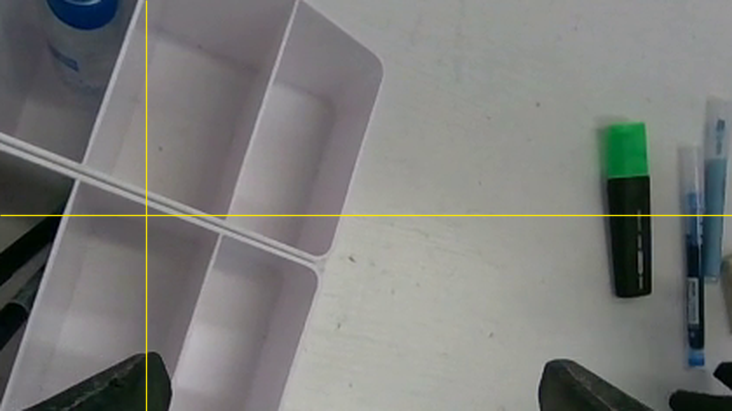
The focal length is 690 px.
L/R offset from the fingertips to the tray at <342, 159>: Left: 1.2 centimetres.
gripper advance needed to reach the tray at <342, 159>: 17.1 centimetres.
